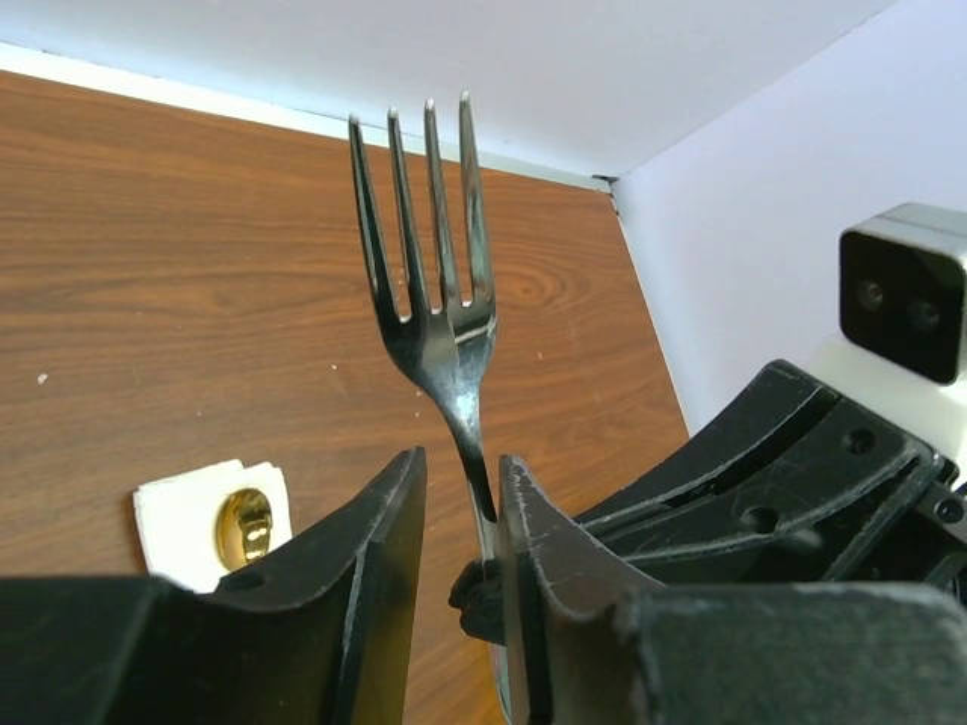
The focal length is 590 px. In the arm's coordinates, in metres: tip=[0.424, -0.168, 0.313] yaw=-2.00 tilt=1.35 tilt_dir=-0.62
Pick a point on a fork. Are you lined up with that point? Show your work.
Fork: pixel (441, 348)
Going straight down, the gripper lands at: (171, 565)
Offset right in the image ≈ -0.022 m, ignoring height (the point only appears right of the landing spot because of the viewpoint)
Offset up in the image ≈ 0.017 m
Image right, in the arm's axes = (cos(yaw), sin(yaw)) = (cos(-2.00), sin(-2.00)) = (-0.416, -0.909)
Image up, in the arm's axes = (-sin(yaw), cos(yaw)) = (0.909, -0.416)
Move = offset right × image right + offset up × image up = -0.022 × (-0.416, -0.909) + 0.017 × (0.909, -0.416) = (0.025, 0.013) m
Goal = tip + move = (0.424, -0.168) + (0.025, 0.013) = (0.449, -0.155) m
Distance to move = √(0.025² + 0.013²) = 0.028 m
Lined up (within 0.02 m)? 0.028 ≥ 0.02, so no
